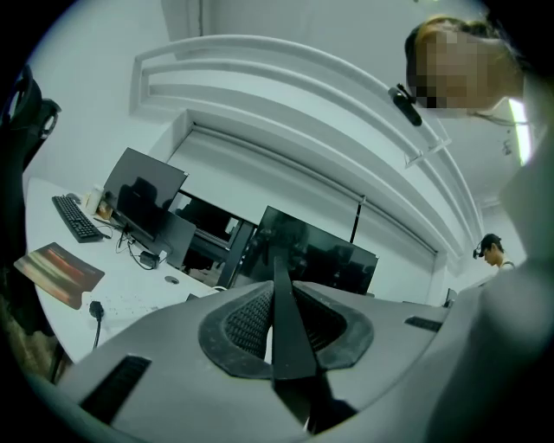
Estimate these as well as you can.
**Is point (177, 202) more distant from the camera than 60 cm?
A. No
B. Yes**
B. Yes

